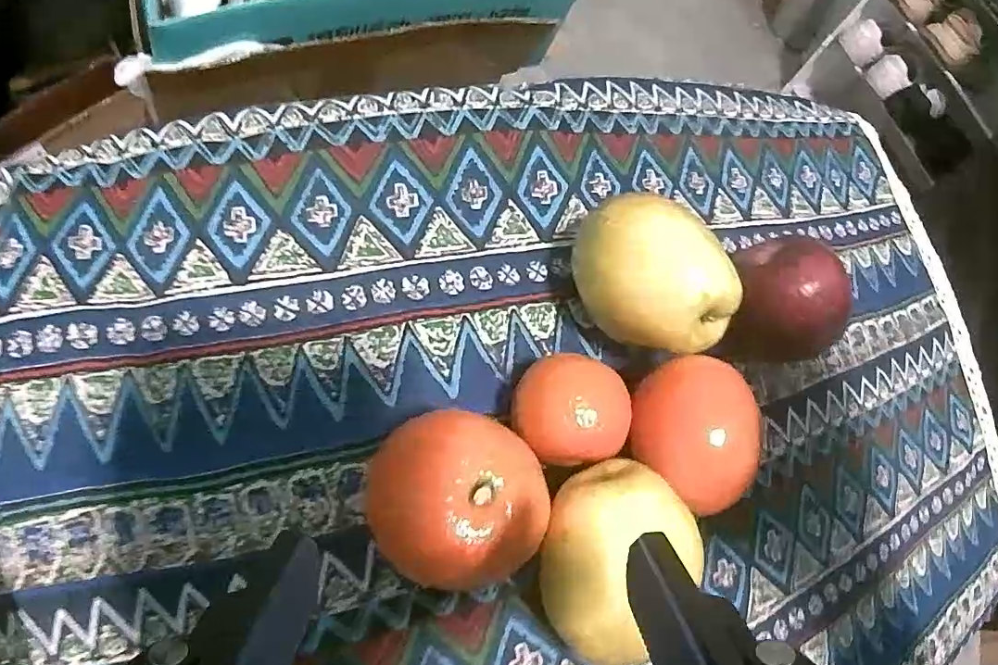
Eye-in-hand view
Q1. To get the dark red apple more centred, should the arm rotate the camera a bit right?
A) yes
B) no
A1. A) yes

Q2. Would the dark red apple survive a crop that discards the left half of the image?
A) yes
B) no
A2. A) yes

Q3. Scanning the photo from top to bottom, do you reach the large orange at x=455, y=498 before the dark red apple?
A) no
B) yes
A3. A) no

